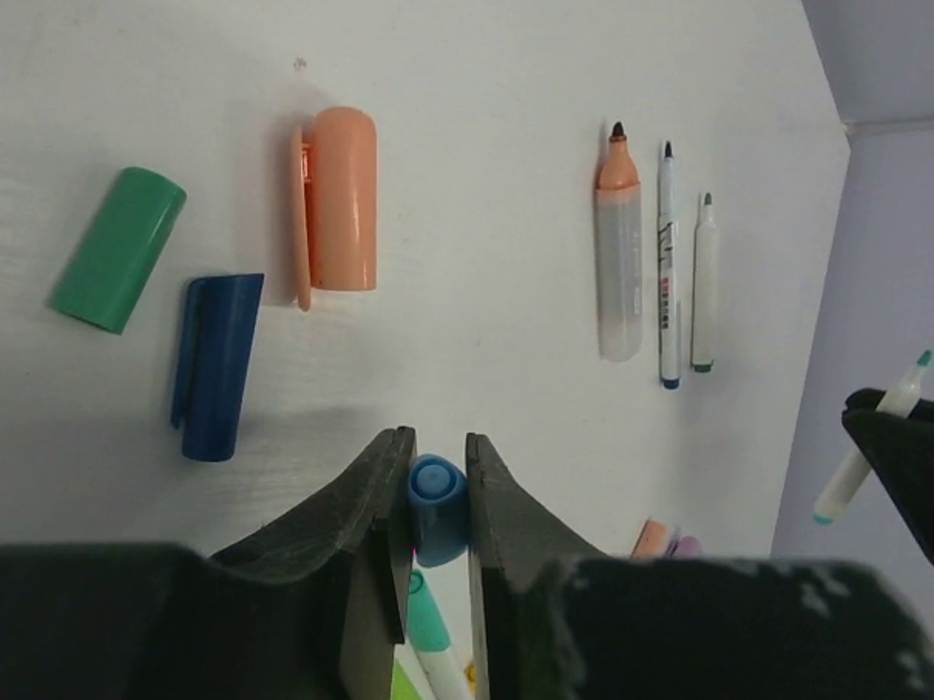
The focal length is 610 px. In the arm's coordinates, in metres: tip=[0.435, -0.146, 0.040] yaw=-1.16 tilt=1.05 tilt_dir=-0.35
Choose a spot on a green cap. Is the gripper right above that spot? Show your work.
Green cap: at (101, 286)
Going straight down, the gripper lands at: (351, 417)
Gap right in the image ≈ -0.064 m
Gap up in the image ≈ 0.040 m
Image right, in the arm's axes = (cos(yaw), sin(yaw)) = (cos(-1.16), sin(-1.16)) = (0.399, -0.917)
Image up, in the arm's axes = (-sin(yaw), cos(yaw)) = (0.917, 0.399)
Move = gap right · image right + gap up · image up = -0.064 · (0.399, -0.917) + 0.040 · (0.917, 0.399) = (0.011, 0.075) m
Goal = tip + move = (0.435, -0.146) + (0.011, 0.075) = (0.446, -0.071) m
Length of the move = √(0.011² + 0.075²) = 0.076 m
Lined up (within 0.02 m)? 0.076 ≥ 0.02, so no
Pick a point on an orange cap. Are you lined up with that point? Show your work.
Orange cap: at (334, 169)
Going straight down, the gripper lands at: (351, 417)
Gap right in the image ≈ -0.018 m
Gap up in the image ≈ 0.064 m
Image right, in the arm's axes = (cos(yaw), sin(yaw)) = (cos(-1.16), sin(-1.16)) = (0.399, -0.917)
Image up, in the arm's axes = (-sin(yaw), cos(yaw)) = (0.917, 0.399)
Move = gap right · image right + gap up · image up = -0.018 · (0.399, -0.917) + 0.064 · (0.917, 0.399) = (0.052, 0.042) m
Goal = tip + move = (0.435, -0.146) + (0.052, 0.042) = (0.487, -0.104) m
Length of the move = √(0.052² + 0.042²) = 0.067 m
Lined up (within 0.02 m)? 0.067 ≥ 0.02, so no
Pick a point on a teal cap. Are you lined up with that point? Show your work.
Teal cap: at (426, 626)
Going straight down, the gripper lands at: (351, 417)
Gap right in the image ≈ 0.025 m
Gap up in the image ≈ -0.078 m
Image right, in the arm's axes = (cos(yaw), sin(yaw)) = (cos(-1.16), sin(-1.16)) = (0.399, -0.917)
Image up, in the arm's axes = (-sin(yaw), cos(yaw)) = (0.917, 0.399)
Move = gap right · image right + gap up · image up = 0.025 · (0.399, -0.917) + (-0.078) · (0.917, 0.399) = (-0.062, -0.054) m
Goal = tip + move = (0.435, -0.146) + (-0.062, -0.054) = (0.373, -0.200) m
Length of the move = √((-0.062)² + (-0.054)²) = 0.082 m
Lined up (within 0.02 m)? 0.082 ≥ 0.02, so no
